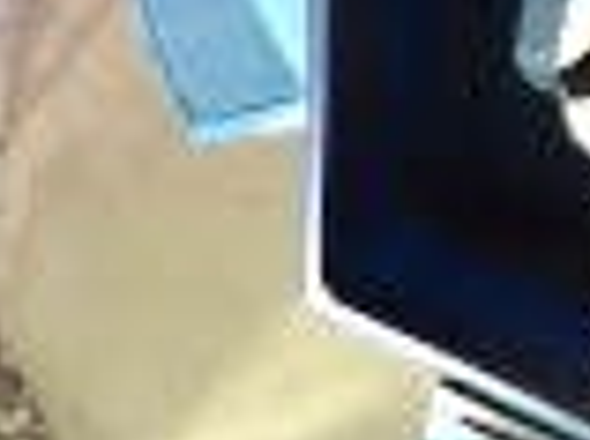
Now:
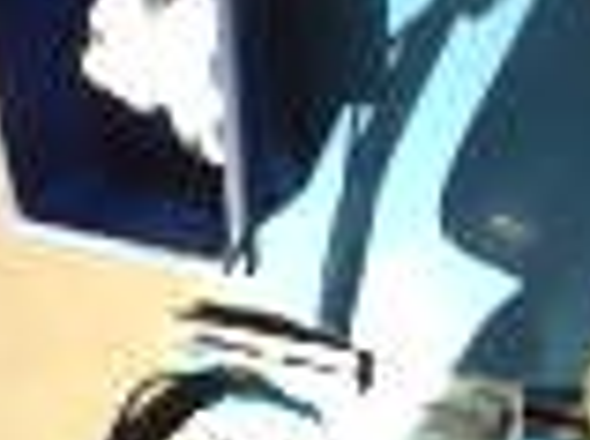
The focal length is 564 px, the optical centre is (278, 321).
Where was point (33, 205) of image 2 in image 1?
[337, 272]
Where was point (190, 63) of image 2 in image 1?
out of view
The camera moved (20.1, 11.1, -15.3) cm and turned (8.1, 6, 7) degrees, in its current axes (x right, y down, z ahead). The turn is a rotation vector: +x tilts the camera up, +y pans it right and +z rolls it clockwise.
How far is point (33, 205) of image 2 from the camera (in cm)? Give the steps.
Same point in image 1: (337, 272)
Lens distortion: too large to triangulate
Depth ≈ 43.9 cm
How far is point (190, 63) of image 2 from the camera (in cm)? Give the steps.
Same point in image 1: out of view, so can't triangulate
Depth ≈ 31.9 cm
